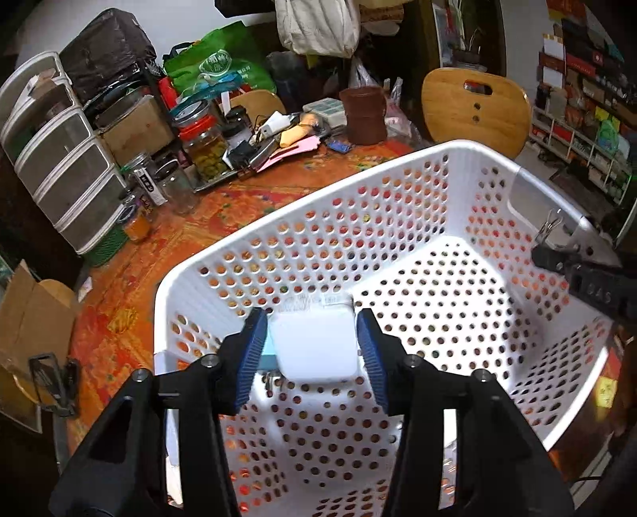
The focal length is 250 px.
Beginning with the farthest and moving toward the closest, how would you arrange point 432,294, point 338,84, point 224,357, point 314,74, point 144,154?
point 314,74, point 338,84, point 144,154, point 432,294, point 224,357

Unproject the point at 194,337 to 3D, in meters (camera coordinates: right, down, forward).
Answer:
(-0.092, 0.069, 0.168)

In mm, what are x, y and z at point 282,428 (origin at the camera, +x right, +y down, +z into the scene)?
(-26, 161, 175)

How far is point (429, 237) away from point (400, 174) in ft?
0.334

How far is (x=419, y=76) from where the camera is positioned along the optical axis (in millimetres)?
754

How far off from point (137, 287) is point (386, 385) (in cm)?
46.2

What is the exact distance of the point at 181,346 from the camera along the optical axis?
0.479 ft

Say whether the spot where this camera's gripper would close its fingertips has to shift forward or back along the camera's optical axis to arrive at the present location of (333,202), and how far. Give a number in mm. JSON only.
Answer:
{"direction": "forward", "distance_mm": 67}

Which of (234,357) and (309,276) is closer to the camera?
(234,357)

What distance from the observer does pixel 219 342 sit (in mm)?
197

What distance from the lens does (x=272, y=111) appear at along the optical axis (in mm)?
850

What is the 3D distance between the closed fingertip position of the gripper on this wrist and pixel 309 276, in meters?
0.101

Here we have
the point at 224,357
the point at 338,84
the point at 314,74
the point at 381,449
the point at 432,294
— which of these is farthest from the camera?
the point at 314,74

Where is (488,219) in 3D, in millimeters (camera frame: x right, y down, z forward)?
(183, -31, 203)

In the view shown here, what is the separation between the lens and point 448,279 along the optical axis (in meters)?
0.230

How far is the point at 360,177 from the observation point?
0.186 metres

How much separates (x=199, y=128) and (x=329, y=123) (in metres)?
0.313

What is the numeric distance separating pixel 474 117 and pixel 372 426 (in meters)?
0.945

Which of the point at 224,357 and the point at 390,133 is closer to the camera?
the point at 224,357

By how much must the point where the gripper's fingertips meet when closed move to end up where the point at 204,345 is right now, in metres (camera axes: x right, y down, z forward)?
(-0.085, 0.042, 0.040)

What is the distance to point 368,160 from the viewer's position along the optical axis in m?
0.437

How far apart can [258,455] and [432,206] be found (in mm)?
281

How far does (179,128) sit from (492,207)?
591mm

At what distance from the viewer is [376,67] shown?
0.699m

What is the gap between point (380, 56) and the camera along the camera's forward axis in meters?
0.687

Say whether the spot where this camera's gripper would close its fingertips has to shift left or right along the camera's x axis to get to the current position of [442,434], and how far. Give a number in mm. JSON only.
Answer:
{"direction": "right", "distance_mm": 34}

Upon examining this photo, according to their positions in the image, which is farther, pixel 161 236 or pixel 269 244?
pixel 161 236
